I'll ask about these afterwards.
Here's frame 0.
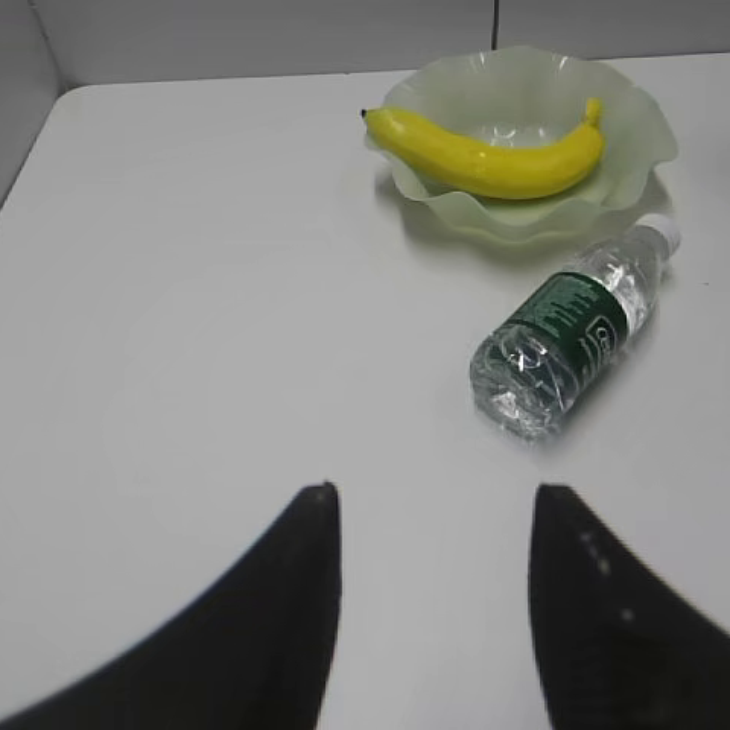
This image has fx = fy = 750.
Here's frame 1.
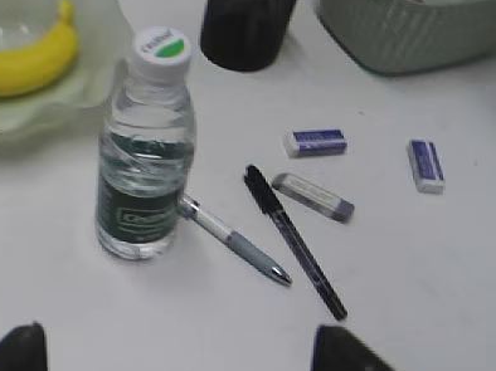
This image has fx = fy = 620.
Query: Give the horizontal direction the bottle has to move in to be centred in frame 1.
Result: right
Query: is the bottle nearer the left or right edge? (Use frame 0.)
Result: right
